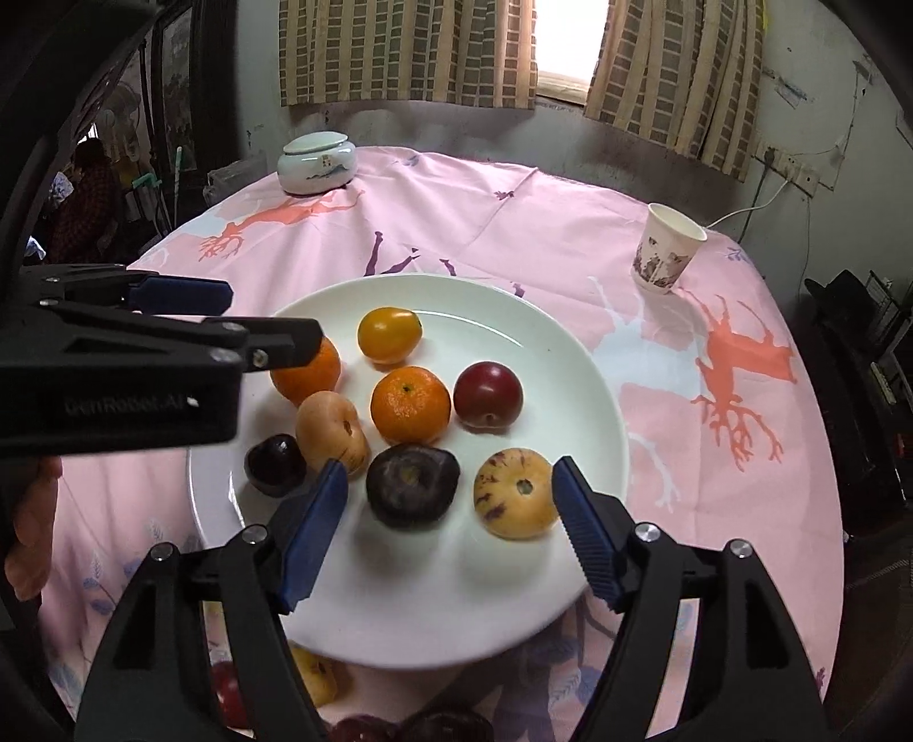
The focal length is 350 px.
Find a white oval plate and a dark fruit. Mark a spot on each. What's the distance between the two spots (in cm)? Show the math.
White oval plate: at (451, 593), depth ≈ 14.9 cm
Dark fruit: at (410, 483), depth ≈ 16.3 cm
Difference across the image ≈ 6.0 cm
Depth difference = 16.3 − 14.9 = 1.4 cm
Distance = √(difference across the image² + depth difference²) = √(6.0² + 1.4²) = 6.2 cm
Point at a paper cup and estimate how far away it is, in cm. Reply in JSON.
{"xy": [670, 241], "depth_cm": 28.2}
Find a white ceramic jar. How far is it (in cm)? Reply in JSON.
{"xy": [315, 163], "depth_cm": 43.5}
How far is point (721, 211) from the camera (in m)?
0.735
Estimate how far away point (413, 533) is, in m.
0.170
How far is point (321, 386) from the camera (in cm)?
20.3
